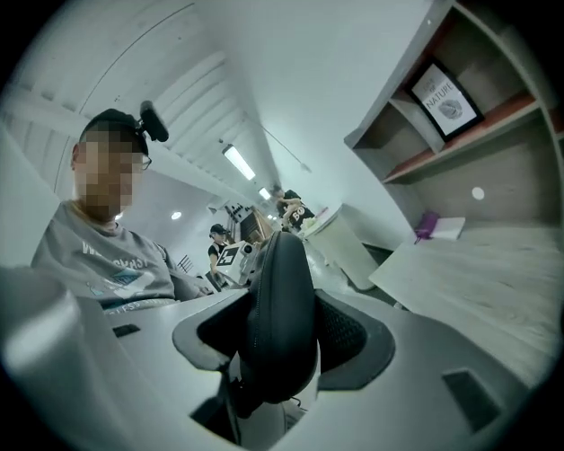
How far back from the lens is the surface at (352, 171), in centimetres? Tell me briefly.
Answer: 87.7 cm.
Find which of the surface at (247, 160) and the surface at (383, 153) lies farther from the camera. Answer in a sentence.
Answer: The surface at (247, 160) is the farther one.
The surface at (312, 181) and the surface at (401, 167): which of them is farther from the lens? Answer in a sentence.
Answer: The more distant is the surface at (312, 181).
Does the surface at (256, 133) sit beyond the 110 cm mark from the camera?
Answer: Yes
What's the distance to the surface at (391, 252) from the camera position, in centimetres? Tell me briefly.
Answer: Roughly 111.2 cm.
